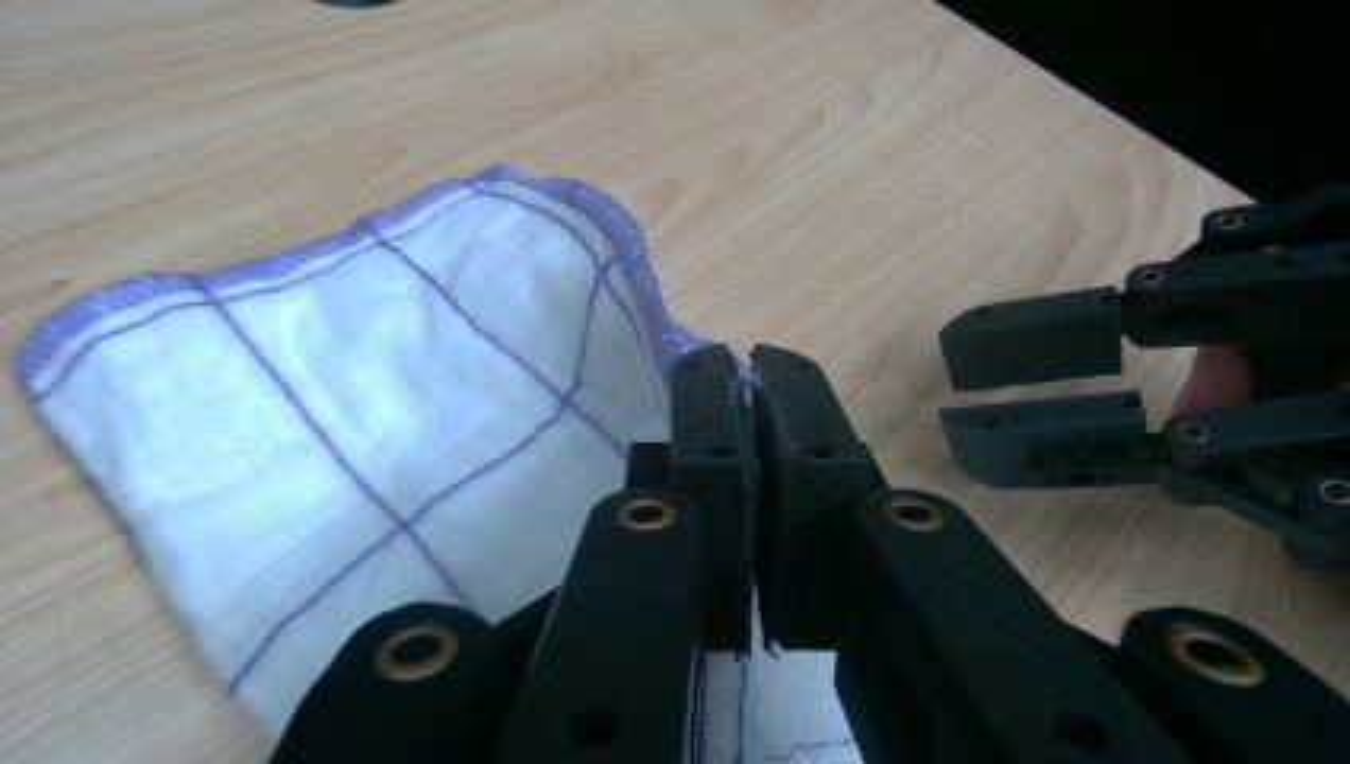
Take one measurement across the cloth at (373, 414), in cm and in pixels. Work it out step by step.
Real size ≈ 13.5 cm
Edges: (132, 540), (649, 271)
Size in pixels = √((649 - 132)² + (540 - 271)²) = 583 px
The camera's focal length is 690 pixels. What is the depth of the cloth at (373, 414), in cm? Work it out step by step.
Distance = focal length · real size / size in pixels = 690 · 13.5 / 583 = 16.0 cm
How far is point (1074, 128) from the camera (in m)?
0.32
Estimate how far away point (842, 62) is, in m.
0.31
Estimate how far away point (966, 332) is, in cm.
16.8
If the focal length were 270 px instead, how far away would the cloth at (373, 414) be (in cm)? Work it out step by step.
Distance = focal length · real size / size in pixels = 270 · 13.5 / 583 = 6.3 cm
